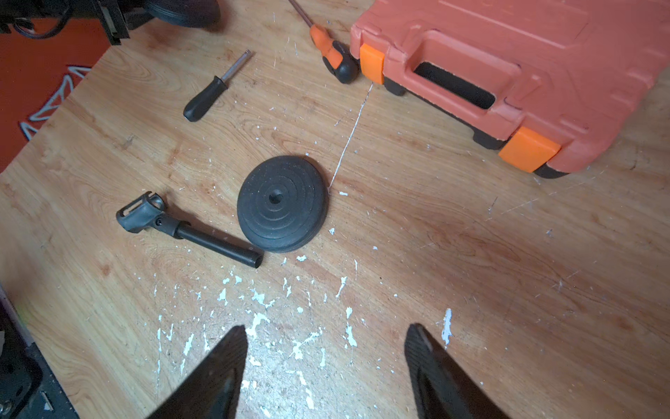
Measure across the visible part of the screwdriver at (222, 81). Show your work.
True size ≈ 14.4 cm
Opposite edges: (186, 118), (251, 53)
Apparent size = √((251 - 186)² + (118 - 53)²) = 92 px
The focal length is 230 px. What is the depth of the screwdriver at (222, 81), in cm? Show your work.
Distance from the camera = focal length · true size / apparent size = 230 · 14.4 / 92 = 36.0 cm
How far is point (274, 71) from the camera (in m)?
0.36
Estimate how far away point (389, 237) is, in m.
0.25
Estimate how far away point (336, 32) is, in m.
0.36
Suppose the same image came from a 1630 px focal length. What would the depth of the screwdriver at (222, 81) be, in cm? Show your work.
Distance from the camera = focal length · true size / apparent size = 1630 · 14.4 / 92 = 255.1 cm
